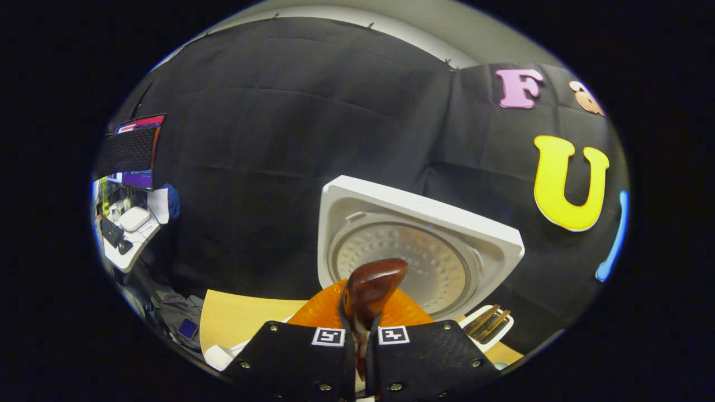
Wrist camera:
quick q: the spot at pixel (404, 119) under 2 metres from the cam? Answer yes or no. Yes
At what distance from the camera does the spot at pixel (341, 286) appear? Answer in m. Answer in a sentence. It's about 0.122 metres away.
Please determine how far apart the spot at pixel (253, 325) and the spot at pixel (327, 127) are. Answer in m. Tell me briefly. About 0.903 metres apart.
